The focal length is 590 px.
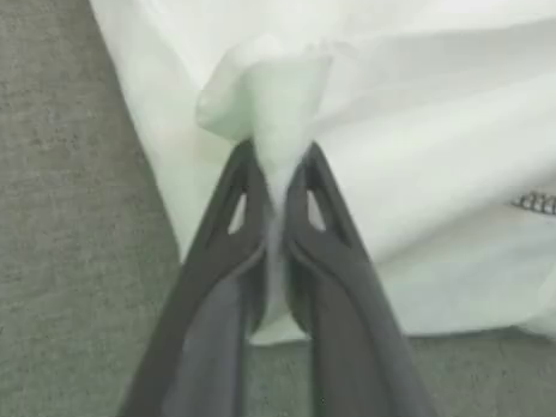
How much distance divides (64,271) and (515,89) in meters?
0.130

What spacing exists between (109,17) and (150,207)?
2.03 inches

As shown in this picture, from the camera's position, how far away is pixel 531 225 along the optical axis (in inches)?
7.05

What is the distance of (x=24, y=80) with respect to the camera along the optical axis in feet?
0.519

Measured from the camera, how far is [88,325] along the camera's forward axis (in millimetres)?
140

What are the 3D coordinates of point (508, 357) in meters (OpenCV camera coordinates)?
(0.062, 0.040, 0.170)

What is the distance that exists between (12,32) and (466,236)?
0.142 meters

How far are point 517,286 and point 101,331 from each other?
0.372ft

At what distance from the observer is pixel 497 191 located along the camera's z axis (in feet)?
0.521

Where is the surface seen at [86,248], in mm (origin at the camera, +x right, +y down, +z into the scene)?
(-47, 10, 147)

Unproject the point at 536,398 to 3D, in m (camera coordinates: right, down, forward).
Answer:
(0.068, 0.050, 0.167)

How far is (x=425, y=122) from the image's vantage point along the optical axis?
0.151 m

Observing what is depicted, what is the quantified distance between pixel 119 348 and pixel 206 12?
0.285 feet

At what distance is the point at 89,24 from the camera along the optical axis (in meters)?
0.168

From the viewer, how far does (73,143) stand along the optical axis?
0.156 meters

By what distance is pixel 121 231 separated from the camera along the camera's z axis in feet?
0.493

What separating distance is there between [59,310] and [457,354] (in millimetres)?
103

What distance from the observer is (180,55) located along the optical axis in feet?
0.469
